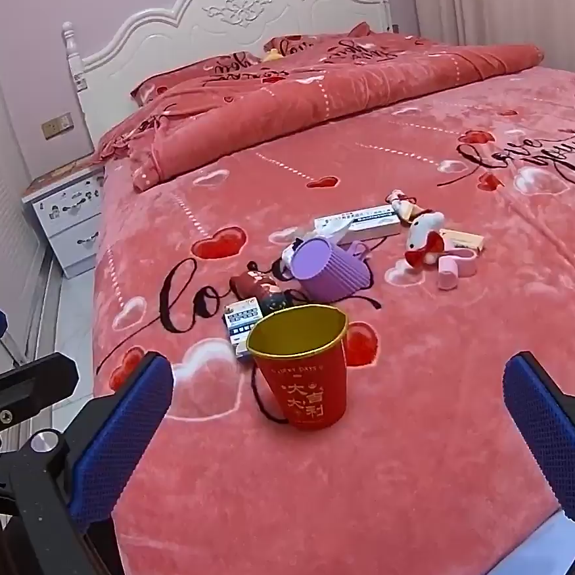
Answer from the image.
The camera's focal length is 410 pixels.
How far is it from the small plush cat toy near (424, 234) over to the purple ribbed cup near (328, 273), in mm?
118
I need the width of the red paper cup near (314, 368). Use mm.
61
Along the viewing direction, how far away is the small plush cat toy near (424, 234), in mm?
449
